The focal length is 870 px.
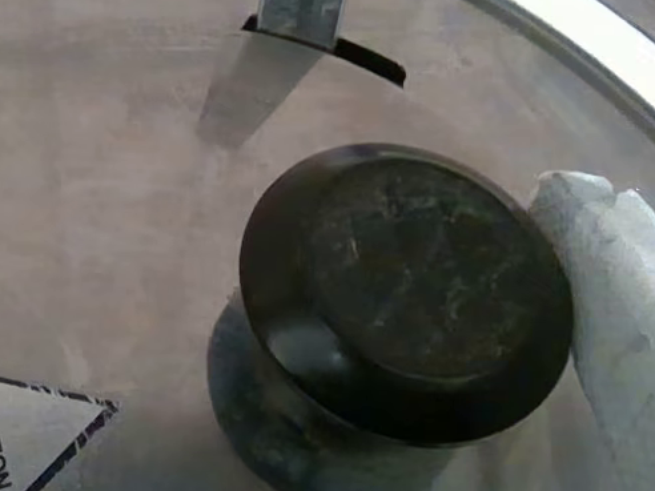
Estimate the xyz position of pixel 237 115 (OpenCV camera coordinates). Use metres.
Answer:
(-0.016, -0.023, 0.156)

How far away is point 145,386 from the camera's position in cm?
12.6

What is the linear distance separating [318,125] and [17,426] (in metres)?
0.076

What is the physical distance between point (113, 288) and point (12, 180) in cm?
2.6

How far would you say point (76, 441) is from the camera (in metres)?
0.119

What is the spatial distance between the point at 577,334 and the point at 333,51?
7.2cm

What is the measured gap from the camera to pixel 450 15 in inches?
7.02

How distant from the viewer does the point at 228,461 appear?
125 millimetres

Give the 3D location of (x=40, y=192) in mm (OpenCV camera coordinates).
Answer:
(-47, -9, 137)

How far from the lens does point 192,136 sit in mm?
151

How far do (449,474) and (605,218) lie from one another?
0.042m

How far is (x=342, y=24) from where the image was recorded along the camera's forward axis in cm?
17.1

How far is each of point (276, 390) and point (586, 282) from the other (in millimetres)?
43

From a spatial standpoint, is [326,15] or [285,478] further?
[326,15]

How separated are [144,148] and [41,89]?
0.071ft

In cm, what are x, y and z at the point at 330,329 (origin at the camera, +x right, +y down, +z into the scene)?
(0.0, 1.1, 11.2)

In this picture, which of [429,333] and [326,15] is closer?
[429,333]

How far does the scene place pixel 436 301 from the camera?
0.117 meters

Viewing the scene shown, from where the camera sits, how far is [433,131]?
0.165m

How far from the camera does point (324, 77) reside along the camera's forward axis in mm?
165
